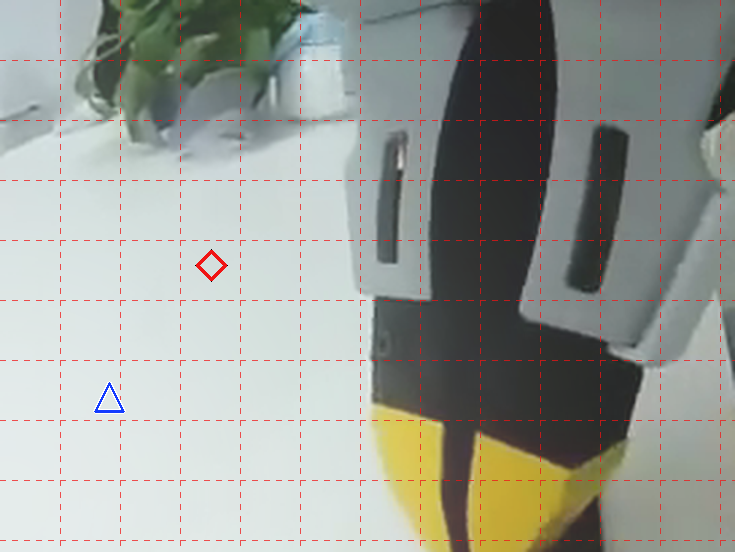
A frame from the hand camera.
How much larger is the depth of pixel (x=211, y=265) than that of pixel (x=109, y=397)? approx. 4.2 in
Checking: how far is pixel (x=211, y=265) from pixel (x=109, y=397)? approx. 4.7 in
